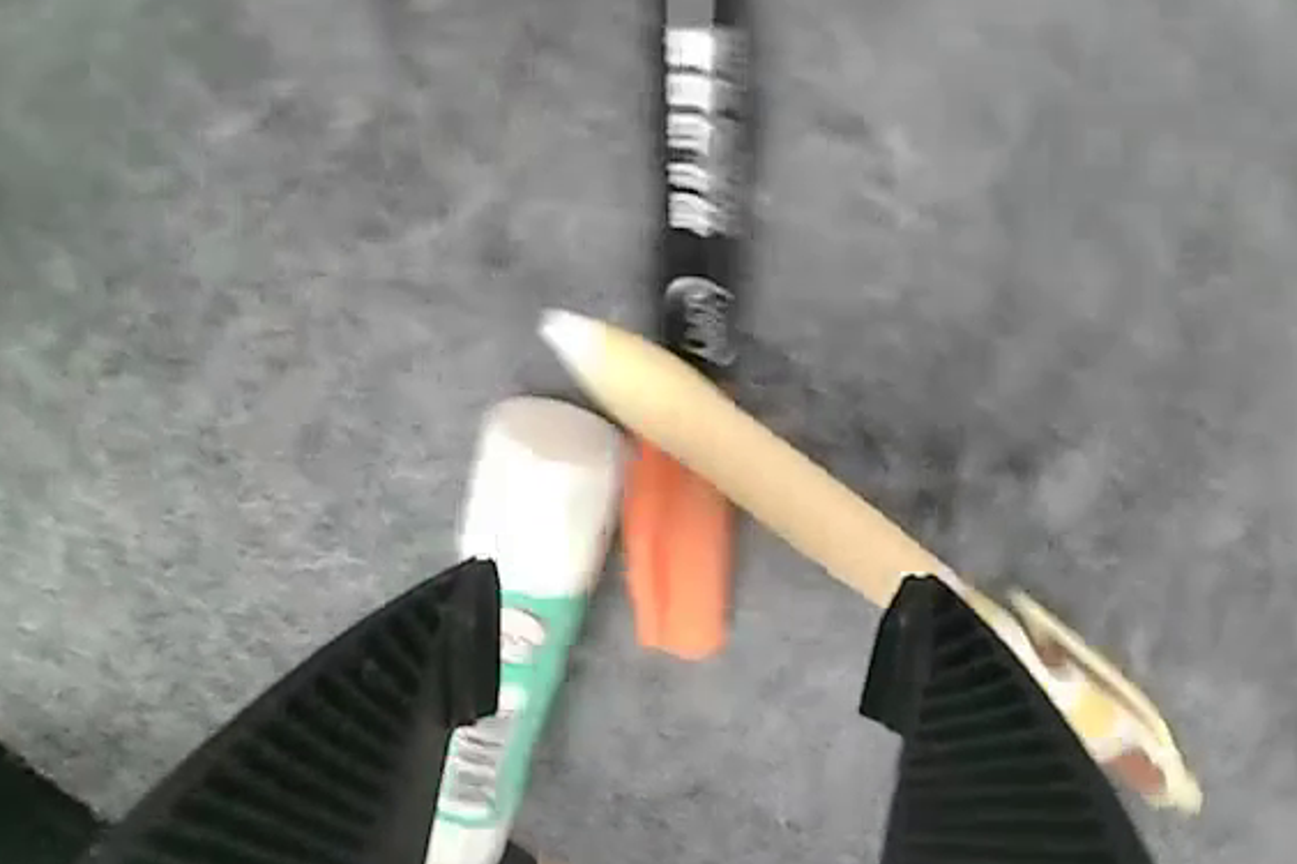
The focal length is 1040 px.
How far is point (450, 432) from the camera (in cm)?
15.5
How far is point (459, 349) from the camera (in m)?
0.149
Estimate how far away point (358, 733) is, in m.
0.100
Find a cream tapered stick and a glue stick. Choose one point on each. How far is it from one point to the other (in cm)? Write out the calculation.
Cream tapered stick: at (639, 379), depth ~ 14.1 cm
Glue stick: at (540, 505), depth ~ 14.6 cm
Gap across the image ~ 2.2 cm
Depth gap = 14.6 - 14.1 = 0.5 cm
Total distance = sqrt(gap across the image**2 + depth gap**2) = sqrt(2.2**2 + 0.5**2) = 2.3 cm
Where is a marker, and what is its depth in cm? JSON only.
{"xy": [678, 517], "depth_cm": 15.8}
